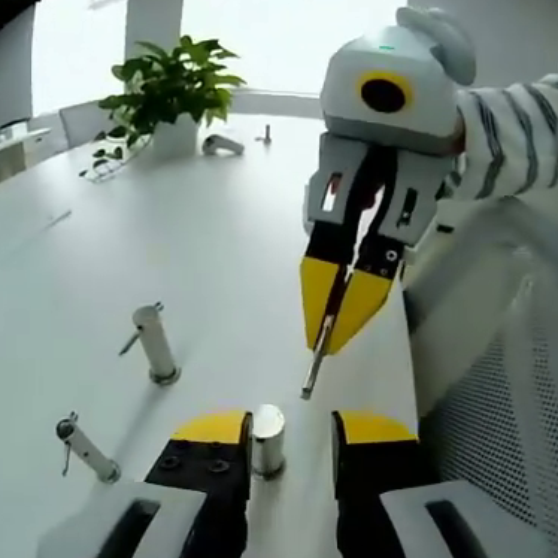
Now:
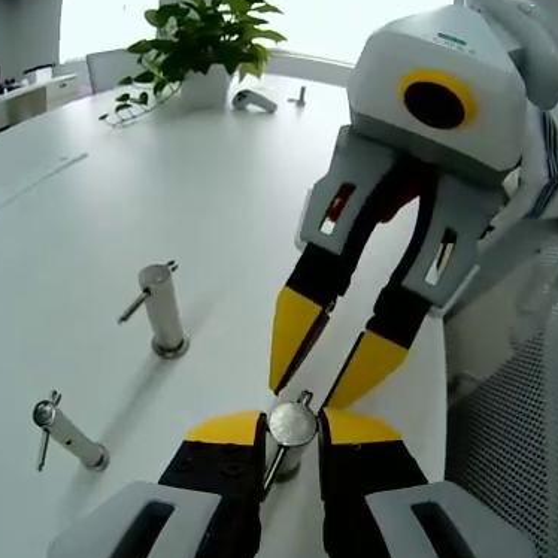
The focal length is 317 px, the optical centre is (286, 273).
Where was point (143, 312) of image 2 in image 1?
[139, 346]
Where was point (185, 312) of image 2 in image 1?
[175, 346]
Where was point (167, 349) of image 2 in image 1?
[163, 377]
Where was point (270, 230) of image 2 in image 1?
[245, 266]
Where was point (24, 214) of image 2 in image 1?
[20, 269]
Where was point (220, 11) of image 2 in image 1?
[181, 60]
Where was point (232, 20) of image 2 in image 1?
[193, 67]
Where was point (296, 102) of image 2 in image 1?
[262, 140]
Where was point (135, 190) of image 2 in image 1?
[119, 241]
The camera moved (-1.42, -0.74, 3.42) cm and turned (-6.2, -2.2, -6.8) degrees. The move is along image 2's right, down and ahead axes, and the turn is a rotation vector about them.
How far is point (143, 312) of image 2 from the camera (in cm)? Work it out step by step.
Match in image 1: (139, 346)
Lens distortion: too large to triangulate
Estimated depth ≈ 22.4 cm
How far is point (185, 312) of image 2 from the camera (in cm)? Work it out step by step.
Match in image 1: (175, 346)
Lens distortion: too large to triangulate
Estimated depth ≈ 23.2 cm
